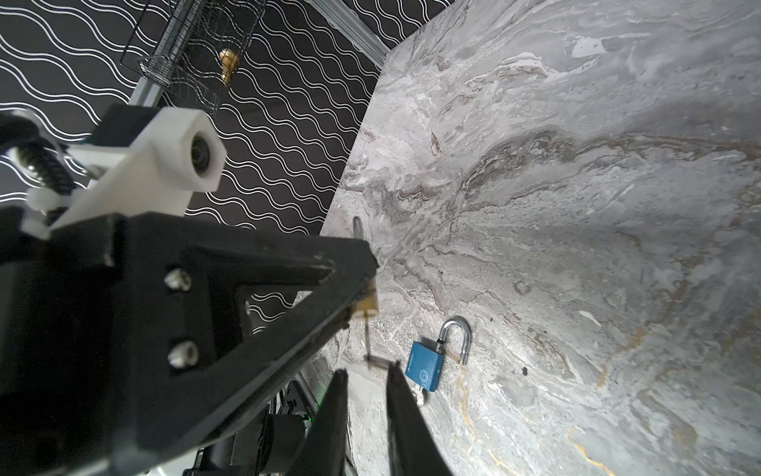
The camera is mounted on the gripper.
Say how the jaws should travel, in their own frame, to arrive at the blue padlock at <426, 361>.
63 mm right, 145 mm down, 124 mm forward
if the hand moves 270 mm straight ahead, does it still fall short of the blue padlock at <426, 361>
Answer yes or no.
No
